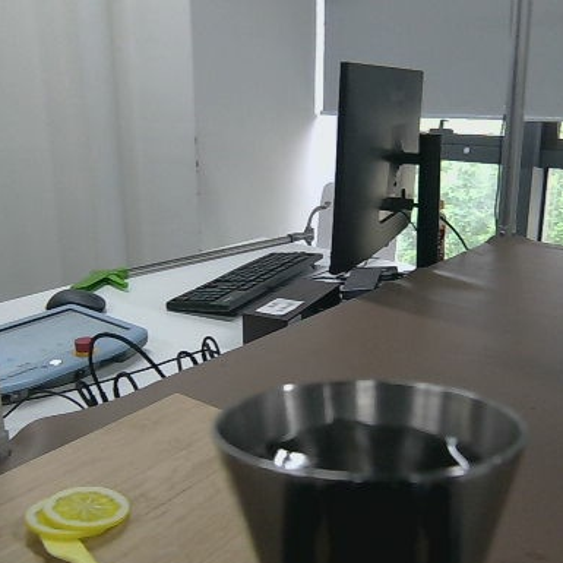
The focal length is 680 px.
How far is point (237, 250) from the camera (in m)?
1.741
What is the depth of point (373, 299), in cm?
104.2
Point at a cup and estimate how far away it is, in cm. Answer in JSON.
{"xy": [373, 484], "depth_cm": 8.4}
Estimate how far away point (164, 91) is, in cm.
247.2
